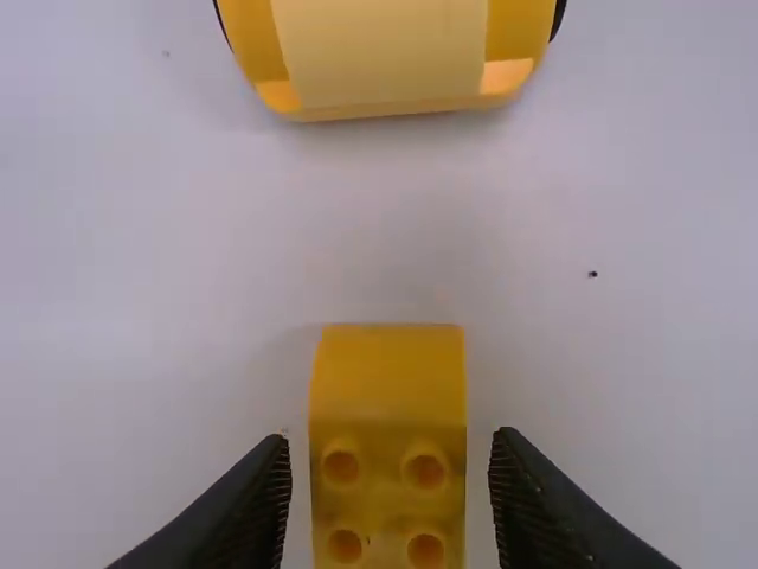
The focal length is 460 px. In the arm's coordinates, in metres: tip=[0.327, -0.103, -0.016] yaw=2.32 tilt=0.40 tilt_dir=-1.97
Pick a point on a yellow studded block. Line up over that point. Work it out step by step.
Yellow studded block: pixel (389, 391)
Spot straight below the gripper: (391, 456)
Error right in the picture ≈ 0.000 m
Error up in the picture ≈ 0.015 m
Picture right, in the arm's axes = (cos(yaw), sin(yaw)) = (cos(2.32), sin(2.32)) = (-0.681, 0.732)
Picture up, in the arm's axes = (-sin(yaw), cos(yaw)) = (-0.732, -0.681)
Move = error right × picture right + error up × picture up = 0.000 × (-0.681, 0.732) + 0.015 × (-0.732, -0.681) = (-0.011, -0.010) m
Target = tip + move = (0.327, -0.103) + (-0.011, -0.010) = (0.316, -0.113) m
Length of the move = √((-0.011)² + (-0.010)²) = 0.015 m
Lined up already (within 0.02 m)? 0.015 < 0.02, so yes
